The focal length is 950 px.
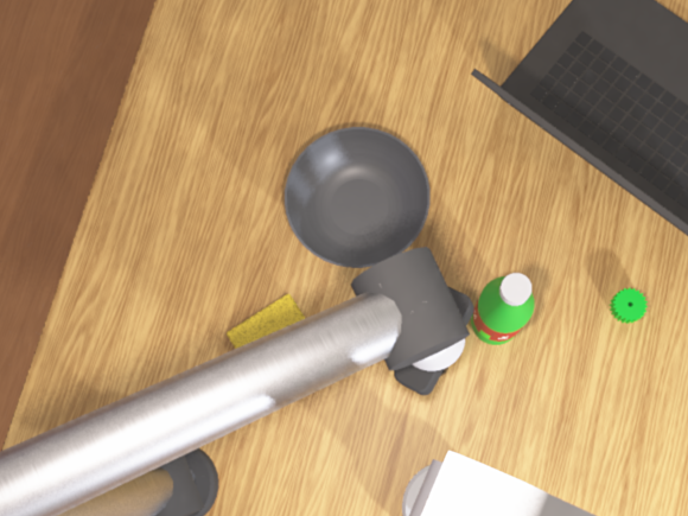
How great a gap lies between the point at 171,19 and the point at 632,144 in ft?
2.058

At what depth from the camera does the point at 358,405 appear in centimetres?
115.2

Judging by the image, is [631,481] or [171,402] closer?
[171,402]

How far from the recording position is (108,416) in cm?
67.9

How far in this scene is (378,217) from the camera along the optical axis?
3.921 ft

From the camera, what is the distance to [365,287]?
0.792 m

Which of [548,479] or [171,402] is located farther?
[548,479]

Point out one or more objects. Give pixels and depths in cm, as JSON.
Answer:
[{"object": "bowl", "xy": [357, 197], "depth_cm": 120.3}, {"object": "laptop", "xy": [656, 108], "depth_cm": 119.2}, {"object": "gear", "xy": [628, 305], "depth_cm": 113.2}]

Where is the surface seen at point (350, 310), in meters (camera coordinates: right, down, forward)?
(0.005, 0.042, 0.767)

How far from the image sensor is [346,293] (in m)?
1.182

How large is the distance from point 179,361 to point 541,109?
0.556 meters

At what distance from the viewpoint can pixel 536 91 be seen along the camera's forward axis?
3.960ft

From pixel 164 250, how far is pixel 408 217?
31.3cm

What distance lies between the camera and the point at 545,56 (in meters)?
1.217

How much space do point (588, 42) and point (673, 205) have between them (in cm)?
23.9

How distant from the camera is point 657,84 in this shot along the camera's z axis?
1.198 meters

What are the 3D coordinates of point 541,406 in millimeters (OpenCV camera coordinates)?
(239, 179, 1137)
